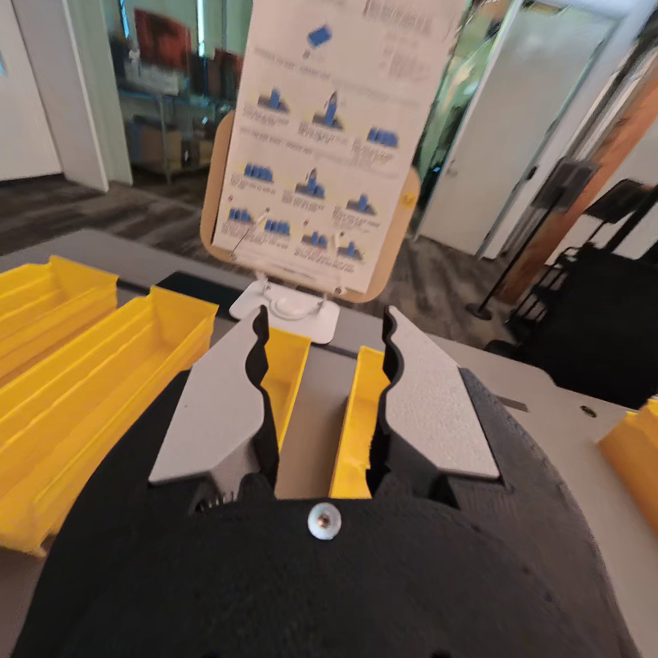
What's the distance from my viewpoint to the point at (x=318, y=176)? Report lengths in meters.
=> 0.445 meters
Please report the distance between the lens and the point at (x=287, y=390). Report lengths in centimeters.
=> 45.8 centimeters
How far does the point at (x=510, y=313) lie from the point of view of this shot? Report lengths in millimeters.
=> 2723 millimeters
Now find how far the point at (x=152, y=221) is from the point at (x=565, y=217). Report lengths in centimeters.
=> 356.0 centimeters
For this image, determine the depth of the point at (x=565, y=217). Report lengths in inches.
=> 91.8 inches
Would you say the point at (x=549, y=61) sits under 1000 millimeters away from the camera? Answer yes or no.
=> No
